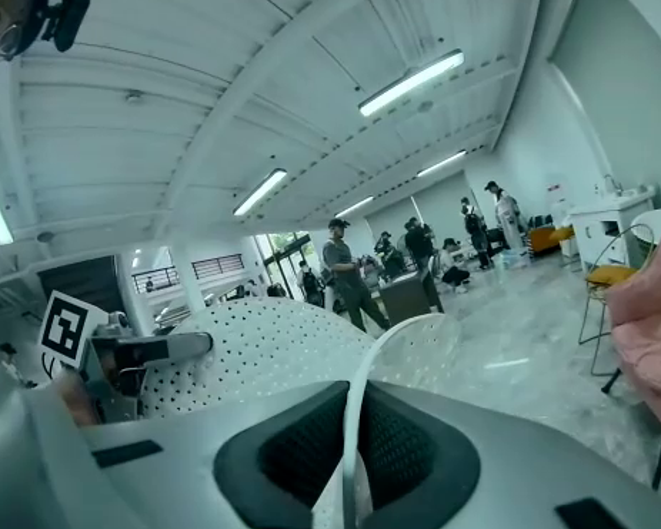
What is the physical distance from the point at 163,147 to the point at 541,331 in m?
4.09

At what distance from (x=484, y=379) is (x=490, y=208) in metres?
4.47

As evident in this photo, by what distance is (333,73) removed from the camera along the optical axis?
1.77m

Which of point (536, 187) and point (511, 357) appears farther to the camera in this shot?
point (536, 187)

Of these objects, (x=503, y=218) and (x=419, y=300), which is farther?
(x=503, y=218)

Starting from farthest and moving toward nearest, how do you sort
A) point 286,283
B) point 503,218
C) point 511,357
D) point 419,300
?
point 286,283 > point 503,218 > point 419,300 > point 511,357

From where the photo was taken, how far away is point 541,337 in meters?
1.26

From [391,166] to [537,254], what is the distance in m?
3.57

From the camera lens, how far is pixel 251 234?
4739 mm

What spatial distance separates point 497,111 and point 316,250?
4.87 meters

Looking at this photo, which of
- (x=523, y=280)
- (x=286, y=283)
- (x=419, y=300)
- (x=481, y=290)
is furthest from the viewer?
(x=286, y=283)

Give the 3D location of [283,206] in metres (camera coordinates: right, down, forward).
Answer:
(-1.069, -1.320, 4.741)

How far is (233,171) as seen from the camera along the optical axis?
9.380ft

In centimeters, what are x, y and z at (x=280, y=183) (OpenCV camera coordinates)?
(-92.1, -148.5, 377.7)

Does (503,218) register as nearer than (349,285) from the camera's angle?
No

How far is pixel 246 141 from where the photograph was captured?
237.5 centimetres

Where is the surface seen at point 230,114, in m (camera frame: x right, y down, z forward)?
(-0.925, -1.361, 1.657)

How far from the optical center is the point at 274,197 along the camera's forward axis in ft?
13.86

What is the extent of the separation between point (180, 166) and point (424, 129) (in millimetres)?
3909

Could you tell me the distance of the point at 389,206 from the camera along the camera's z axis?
503.6 cm

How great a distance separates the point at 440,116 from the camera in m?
3.00

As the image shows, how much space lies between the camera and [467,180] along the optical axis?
4225 millimetres

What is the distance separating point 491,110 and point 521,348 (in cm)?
438.7
